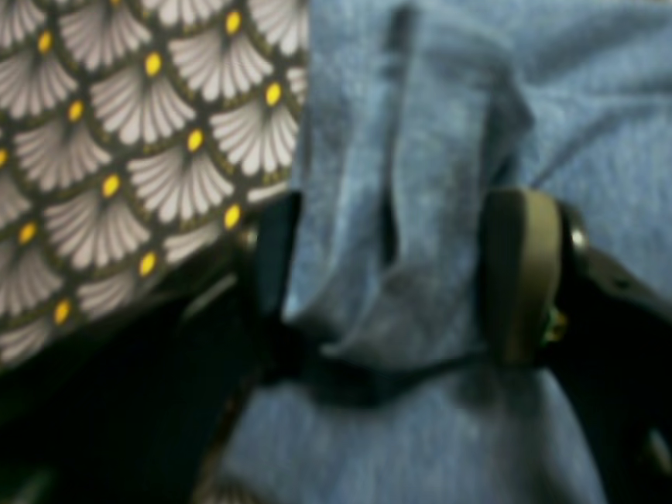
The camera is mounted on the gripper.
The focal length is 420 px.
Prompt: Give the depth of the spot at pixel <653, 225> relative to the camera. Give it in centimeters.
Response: 9.4 cm

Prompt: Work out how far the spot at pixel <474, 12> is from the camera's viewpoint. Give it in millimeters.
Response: 109 mm

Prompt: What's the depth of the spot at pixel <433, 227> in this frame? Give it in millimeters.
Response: 97 mm

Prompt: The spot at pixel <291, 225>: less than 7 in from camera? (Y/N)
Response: Y

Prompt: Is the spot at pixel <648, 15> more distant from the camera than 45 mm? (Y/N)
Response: Y

